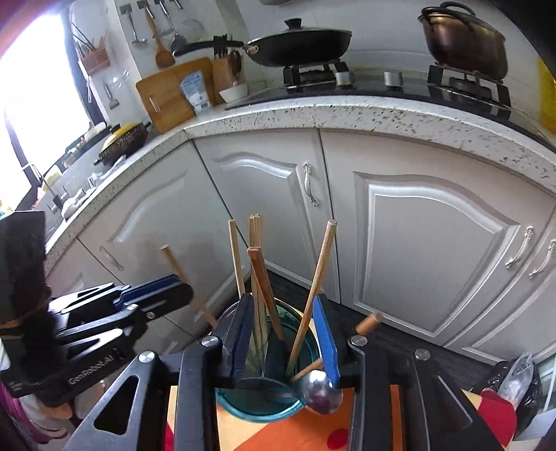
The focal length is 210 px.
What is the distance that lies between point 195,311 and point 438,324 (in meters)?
0.893

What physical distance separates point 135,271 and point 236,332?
65.8 centimetres

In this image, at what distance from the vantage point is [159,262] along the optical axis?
0.636m

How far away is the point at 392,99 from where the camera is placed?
9.26 inches

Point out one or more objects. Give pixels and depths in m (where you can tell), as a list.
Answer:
- leaning chopstick (314,287)
- ladle (321,390): 0.135 m

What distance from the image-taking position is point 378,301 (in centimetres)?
60.7

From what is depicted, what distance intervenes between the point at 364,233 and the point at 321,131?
23.5 cm

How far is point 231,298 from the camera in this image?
3.190 feet

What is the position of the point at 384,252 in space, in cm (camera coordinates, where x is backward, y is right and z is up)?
(-44.2, 23.6, -1.5)

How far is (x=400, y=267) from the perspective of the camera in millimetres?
439

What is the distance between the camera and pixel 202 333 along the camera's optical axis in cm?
88.1

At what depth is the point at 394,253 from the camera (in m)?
0.423

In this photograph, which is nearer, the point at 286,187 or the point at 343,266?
the point at 286,187

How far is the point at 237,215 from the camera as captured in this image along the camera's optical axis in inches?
31.08

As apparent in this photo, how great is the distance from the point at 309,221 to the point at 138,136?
769 millimetres

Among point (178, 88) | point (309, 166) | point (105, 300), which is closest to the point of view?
point (105, 300)

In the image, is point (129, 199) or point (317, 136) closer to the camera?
point (317, 136)

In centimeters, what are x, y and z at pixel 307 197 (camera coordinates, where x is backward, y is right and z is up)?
(-47.1, 6.3, 11.0)
